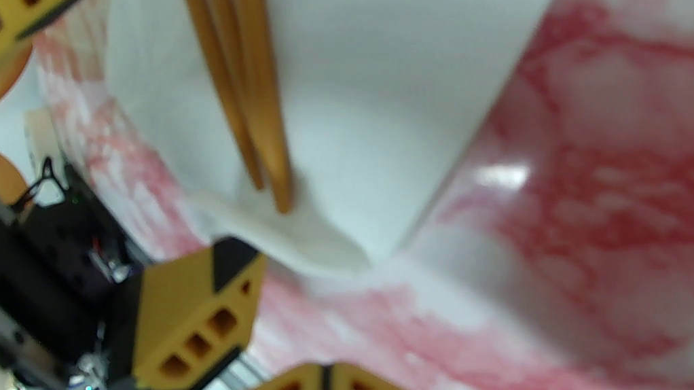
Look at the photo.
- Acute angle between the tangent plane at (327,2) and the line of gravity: 89°
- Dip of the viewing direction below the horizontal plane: 40°
